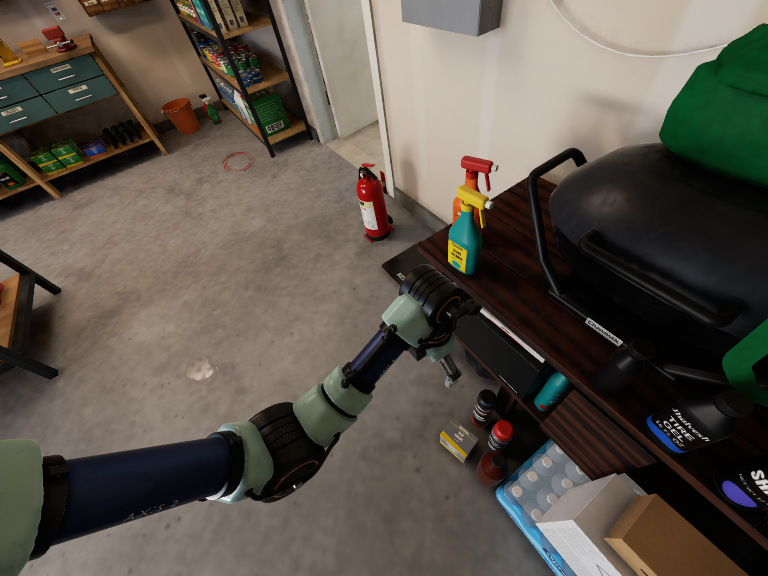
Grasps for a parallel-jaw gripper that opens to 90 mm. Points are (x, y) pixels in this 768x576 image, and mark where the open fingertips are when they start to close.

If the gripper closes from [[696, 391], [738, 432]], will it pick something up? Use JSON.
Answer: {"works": true}

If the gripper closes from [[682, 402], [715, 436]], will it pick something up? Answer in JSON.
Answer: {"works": false, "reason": "misses"}

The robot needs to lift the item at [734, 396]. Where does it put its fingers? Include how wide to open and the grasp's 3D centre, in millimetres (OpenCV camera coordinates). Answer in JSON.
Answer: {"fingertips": [[704, 393], [737, 426]], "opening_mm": 49, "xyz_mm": [486, 175, 455]}

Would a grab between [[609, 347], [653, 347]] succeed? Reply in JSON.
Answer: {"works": true}

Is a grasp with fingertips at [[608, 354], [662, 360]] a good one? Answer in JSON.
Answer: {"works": true}

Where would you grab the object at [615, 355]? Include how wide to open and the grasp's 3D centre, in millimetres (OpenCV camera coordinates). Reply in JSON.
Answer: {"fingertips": [[617, 345], [648, 368]], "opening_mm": 54, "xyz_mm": [432, 120, 546]}

